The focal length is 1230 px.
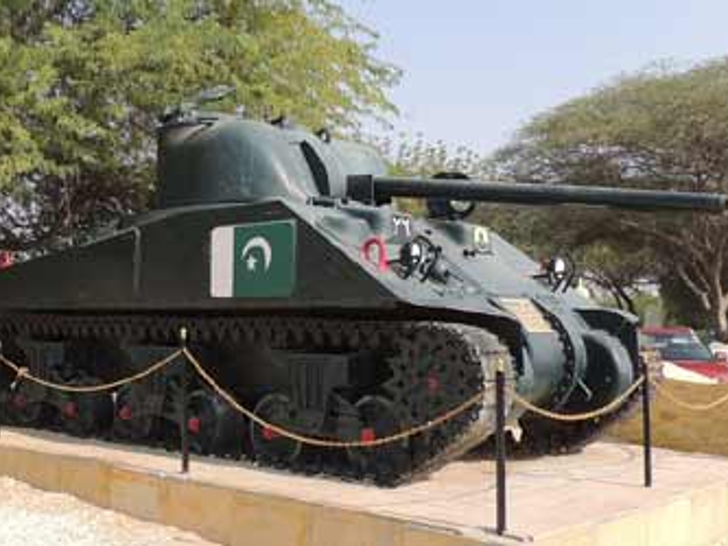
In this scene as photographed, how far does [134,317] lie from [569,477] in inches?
153

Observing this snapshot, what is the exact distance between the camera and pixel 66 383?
11350 mm

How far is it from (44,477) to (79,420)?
1.46m

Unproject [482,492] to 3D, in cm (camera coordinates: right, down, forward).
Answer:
(78, 146, 820)

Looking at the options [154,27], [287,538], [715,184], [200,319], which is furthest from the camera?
[715,184]

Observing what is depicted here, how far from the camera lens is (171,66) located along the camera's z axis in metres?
12.2

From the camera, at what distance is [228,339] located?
9.74m

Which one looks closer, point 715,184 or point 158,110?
point 158,110

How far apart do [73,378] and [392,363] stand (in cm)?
409

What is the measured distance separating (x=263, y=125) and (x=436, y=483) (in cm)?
367

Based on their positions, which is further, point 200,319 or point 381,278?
point 200,319

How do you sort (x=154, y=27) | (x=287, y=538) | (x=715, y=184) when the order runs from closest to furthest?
(x=287, y=538) → (x=154, y=27) → (x=715, y=184)

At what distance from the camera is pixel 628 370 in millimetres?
9665

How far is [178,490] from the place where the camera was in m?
8.57

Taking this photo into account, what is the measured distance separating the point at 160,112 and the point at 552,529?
736cm

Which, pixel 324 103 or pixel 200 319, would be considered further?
pixel 324 103

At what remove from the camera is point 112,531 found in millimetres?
8472

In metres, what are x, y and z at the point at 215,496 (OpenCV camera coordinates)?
(-1.01, 1.52, 8.28)

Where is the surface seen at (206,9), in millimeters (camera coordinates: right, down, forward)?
(-1796, -3007, 13923)

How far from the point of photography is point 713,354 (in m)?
22.8

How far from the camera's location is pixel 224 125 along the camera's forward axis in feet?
34.7

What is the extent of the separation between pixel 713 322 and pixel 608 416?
31.4 meters

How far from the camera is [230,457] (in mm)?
9714
